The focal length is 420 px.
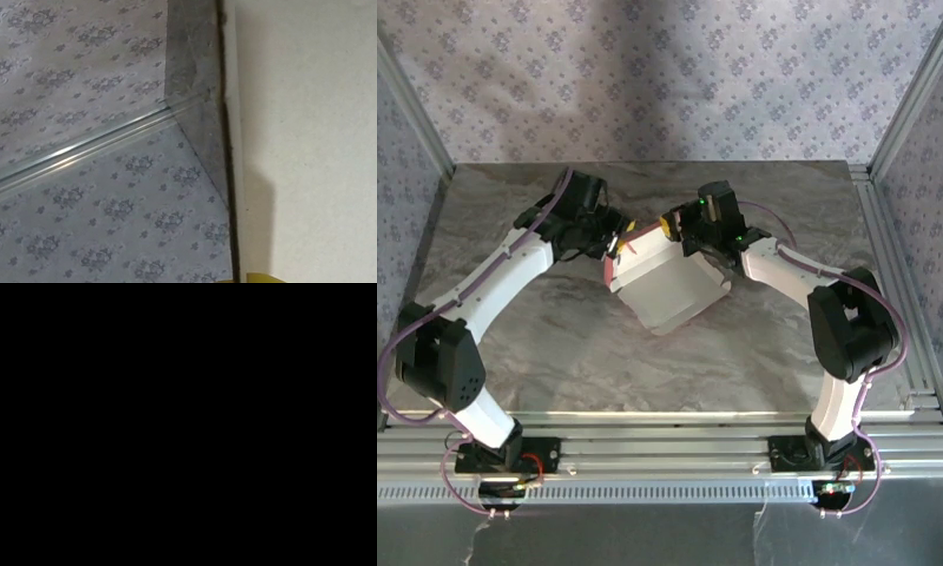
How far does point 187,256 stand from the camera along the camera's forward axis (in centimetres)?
70.0

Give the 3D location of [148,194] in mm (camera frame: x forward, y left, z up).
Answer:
(739, 69, -93)

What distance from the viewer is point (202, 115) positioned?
2.014 ft

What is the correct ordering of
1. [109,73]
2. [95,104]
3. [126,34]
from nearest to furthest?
[126,34]
[109,73]
[95,104]

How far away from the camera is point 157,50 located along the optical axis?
24.75 inches

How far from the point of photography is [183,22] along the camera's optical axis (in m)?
0.526

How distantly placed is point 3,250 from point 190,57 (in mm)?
429

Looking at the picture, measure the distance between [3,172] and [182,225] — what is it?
0.302 metres

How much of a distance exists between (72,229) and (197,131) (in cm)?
26.3

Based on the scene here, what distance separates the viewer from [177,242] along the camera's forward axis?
0.709m

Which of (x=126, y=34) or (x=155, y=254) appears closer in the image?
(x=126, y=34)

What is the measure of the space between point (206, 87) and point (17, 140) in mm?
311

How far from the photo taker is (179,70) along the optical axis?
617 millimetres

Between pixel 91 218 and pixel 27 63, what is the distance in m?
0.297

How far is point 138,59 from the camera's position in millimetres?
624

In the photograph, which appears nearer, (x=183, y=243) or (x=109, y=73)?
(x=109, y=73)

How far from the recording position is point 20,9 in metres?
0.448

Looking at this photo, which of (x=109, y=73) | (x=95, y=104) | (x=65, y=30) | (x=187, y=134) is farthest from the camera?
(x=187, y=134)

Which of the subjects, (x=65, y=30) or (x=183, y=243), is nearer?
(x=65, y=30)

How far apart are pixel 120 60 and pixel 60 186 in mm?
261

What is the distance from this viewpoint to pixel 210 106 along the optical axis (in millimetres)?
560

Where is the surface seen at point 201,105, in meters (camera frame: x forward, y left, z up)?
(0.597, -0.019, 0.052)

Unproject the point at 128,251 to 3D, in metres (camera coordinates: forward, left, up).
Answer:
(0.699, 0.096, -0.181)
